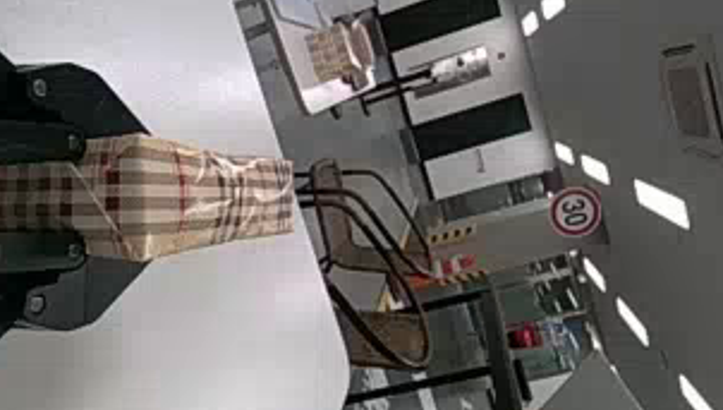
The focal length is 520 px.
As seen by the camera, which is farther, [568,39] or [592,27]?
[568,39]

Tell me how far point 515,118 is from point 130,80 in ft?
32.456

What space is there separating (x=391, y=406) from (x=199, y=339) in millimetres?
3693

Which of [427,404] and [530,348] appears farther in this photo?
[427,404]

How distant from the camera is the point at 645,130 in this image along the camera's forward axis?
4.888 meters

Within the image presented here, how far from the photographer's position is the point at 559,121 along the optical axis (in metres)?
8.521

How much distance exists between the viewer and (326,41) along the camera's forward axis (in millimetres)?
1220

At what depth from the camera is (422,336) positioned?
5.028 feet

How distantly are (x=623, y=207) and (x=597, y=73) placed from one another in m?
1.660

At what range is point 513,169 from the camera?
9.830m

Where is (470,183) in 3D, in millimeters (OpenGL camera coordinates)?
(2113, 420, -10061)

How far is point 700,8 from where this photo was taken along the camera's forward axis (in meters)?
3.314

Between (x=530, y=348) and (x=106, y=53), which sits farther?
(x=530, y=348)

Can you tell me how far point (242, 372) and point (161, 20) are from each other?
26.7 cm

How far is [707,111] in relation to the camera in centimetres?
353.5

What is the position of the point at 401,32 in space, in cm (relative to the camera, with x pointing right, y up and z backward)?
(74.4, 324.5, -969.6)

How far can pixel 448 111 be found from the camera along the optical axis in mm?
9862
